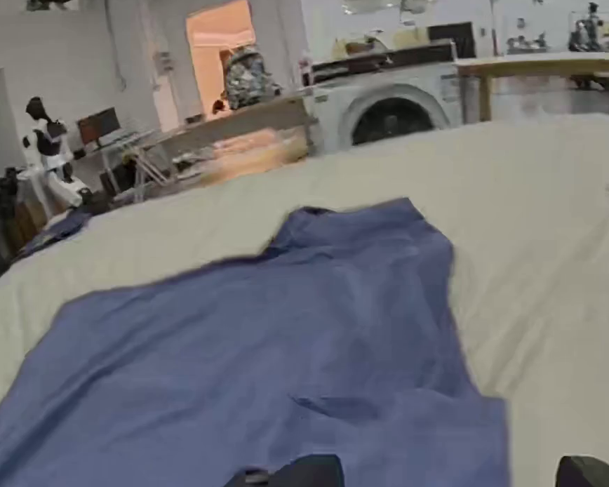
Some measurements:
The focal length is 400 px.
Prompt: Pixel (323, 172) — depth in metres? Roughly is fine.
Response: 0.9

Prompt: Find the depth of pixel (246, 34). (in metres) Roughly is fine.
Response: 6.2

Prompt: Depth check: is pixel (442, 6) in front of pixel (553, 116) from the camera's point of view? Return a boolean.
Response: False

Prompt: Range to pixel (213, 210) in metres? Roughly is fine.
Response: 0.9

Prompt: Let me know the depth of pixel (183, 55). (in metres) Roughly is fine.
Response: 6.3

Prompt: In the actual world, pixel (323, 172) is how far from pixel (442, 6) in metres? Roughly is fine.
Response: 7.7

Prompt: Checking: how far is pixel (272, 69) from my camera right now in metres? Roughly is fine.
Response: 6.3

Prompt: how far apart pixel (183, 55) and pixel (272, 69)
(in metres) Roughly is fine.
Response: 1.6

